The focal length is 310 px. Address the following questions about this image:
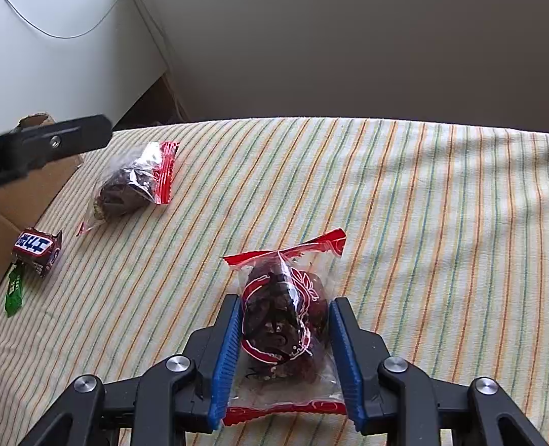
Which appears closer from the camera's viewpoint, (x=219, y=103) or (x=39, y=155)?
(x=39, y=155)

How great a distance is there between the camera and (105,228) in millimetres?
206

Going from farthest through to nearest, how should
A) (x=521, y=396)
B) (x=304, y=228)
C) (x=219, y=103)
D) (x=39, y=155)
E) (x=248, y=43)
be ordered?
(x=219, y=103) → (x=248, y=43) → (x=304, y=228) → (x=39, y=155) → (x=521, y=396)

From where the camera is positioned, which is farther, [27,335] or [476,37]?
[476,37]

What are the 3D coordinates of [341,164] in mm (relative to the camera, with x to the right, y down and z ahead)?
(38, -34, 175)

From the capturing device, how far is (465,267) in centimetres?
12.1

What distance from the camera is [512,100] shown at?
0.469 metres

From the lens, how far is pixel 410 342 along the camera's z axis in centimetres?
11.2

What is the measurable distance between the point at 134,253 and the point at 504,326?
205mm

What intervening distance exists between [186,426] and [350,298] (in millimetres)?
89

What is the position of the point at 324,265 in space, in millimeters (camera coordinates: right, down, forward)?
(20, 16, 120)

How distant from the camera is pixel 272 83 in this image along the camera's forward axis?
668 mm

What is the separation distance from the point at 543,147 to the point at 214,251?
209 mm

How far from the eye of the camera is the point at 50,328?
16.9 centimetres

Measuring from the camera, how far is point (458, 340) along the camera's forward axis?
0.105 m

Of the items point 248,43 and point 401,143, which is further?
point 248,43

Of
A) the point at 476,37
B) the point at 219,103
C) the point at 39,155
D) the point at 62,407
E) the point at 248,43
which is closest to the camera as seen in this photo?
the point at 62,407

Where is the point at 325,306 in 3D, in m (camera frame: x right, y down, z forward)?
(0.019, 0.030, 0.110)

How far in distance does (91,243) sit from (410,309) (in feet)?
0.691

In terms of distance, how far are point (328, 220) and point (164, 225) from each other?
0.335 feet

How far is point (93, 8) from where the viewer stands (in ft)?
1.548

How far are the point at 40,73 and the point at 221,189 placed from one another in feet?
1.775

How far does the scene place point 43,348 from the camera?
0.161 m
